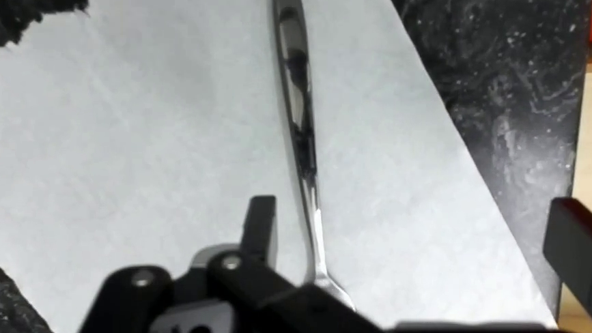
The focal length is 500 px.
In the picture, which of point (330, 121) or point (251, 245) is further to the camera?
point (330, 121)

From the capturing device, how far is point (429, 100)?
19.5cm

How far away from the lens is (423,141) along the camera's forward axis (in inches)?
7.87

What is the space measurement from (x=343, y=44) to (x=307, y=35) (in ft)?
0.046

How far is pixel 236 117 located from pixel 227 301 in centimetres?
10.4

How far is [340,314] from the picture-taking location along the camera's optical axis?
0.295 feet

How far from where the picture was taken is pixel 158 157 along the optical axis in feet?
0.672

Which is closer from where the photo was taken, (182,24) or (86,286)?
(182,24)

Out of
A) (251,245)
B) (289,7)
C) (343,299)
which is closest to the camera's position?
(251,245)

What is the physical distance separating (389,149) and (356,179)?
0.018 metres

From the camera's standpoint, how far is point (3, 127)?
20.4 centimetres

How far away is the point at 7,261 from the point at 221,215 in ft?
0.309

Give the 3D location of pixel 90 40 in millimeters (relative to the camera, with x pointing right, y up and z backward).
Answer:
(-77, 48, -193)

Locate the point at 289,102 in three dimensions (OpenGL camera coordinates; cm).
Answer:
(-0.2, 2.5, -19.6)

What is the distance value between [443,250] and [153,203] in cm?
12.4

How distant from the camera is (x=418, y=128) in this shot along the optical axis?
0.198 meters

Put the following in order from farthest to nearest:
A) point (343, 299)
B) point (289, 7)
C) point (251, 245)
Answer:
point (343, 299)
point (289, 7)
point (251, 245)

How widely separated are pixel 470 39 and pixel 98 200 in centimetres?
16.2

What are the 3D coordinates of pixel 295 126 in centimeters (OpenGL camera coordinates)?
(0.0, 1.6, -19.9)

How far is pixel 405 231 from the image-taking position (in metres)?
0.211

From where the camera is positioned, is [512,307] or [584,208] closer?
[584,208]

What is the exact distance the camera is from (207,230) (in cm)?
21.3

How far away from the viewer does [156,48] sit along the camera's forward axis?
193 millimetres
